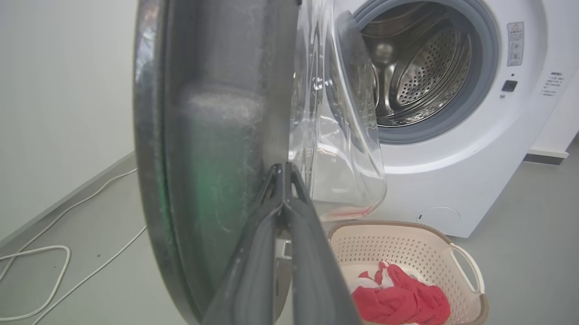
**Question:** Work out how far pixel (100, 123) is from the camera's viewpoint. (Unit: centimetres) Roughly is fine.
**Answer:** 83 cm

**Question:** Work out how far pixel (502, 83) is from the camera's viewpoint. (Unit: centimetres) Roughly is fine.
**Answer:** 45 cm

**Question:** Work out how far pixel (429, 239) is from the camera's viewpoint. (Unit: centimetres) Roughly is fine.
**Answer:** 56 cm

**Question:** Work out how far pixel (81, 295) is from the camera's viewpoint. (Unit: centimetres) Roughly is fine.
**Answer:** 57 cm

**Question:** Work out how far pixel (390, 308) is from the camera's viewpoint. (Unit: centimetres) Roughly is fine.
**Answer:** 46 cm

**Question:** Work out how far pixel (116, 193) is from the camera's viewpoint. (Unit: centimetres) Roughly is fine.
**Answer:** 90 cm

